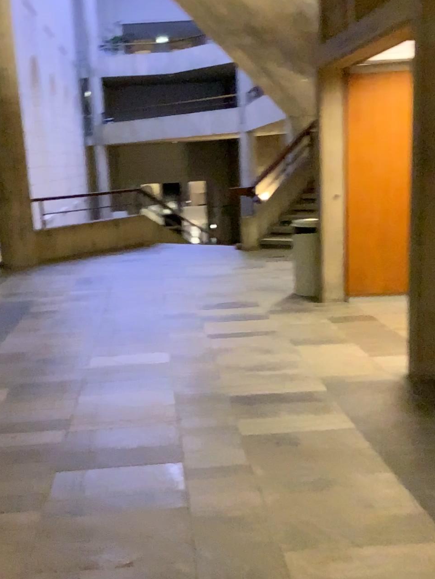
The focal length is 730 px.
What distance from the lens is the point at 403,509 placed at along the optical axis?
109 inches

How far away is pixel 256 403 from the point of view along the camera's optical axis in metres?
4.05

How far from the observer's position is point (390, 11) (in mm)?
4338

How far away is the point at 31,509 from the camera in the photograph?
2.89 m

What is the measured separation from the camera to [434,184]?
4322mm

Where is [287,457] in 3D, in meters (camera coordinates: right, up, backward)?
(0.32, -0.77, -3.30)

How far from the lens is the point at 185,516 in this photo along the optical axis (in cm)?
280

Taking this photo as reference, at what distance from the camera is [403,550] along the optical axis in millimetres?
2498

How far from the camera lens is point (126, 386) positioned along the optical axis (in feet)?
14.5

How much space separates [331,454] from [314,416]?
0.50 m

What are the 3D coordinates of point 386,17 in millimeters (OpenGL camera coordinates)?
(991, 1595, -4365)

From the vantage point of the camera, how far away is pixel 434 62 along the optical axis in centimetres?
422

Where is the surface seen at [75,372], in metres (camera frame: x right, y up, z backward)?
(-0.93, -0.55, -4.72)
